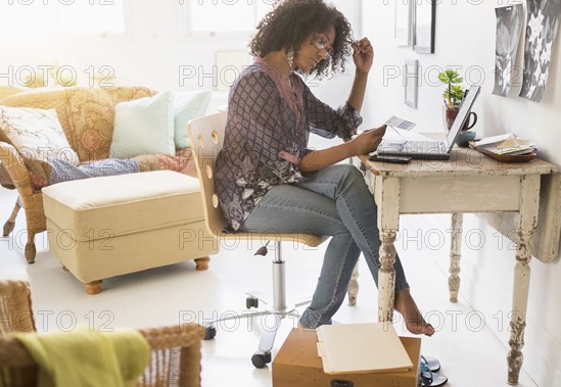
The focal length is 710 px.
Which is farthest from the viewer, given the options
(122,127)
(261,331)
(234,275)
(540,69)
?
(122,127)

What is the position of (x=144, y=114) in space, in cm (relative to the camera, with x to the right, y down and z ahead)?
(-80, -46, 414)

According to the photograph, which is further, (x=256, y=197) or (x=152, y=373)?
(x=256, y=197)

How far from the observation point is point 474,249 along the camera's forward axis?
119 inches

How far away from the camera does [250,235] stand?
246 cm

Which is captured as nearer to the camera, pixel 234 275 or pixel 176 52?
pixel 234 275

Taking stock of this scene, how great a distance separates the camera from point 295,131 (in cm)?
249

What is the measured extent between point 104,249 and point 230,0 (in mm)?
3874

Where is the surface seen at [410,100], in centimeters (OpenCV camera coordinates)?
(75, -54, 408)

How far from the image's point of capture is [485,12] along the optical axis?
109 inches

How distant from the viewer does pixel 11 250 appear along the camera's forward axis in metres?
3.94

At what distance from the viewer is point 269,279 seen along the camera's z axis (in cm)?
344

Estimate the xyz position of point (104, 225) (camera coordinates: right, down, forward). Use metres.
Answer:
(-0.80, 0.14, 3.23)

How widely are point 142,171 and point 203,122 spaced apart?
155 centimetres

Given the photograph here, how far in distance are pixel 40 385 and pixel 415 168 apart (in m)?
1.39

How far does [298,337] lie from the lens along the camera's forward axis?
189cm

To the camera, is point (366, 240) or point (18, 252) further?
point (18, 252)

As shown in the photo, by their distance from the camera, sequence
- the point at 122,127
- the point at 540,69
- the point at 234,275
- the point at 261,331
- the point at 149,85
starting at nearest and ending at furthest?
the point at 540,69, the point at 261,331, the point at 234,275, the point at 122,127, the point at 149,85

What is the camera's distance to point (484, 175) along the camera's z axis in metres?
2.11

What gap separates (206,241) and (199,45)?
3.39m

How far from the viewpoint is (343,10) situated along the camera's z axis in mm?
6332

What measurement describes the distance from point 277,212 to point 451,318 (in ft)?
3.21

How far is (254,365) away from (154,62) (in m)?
4.47
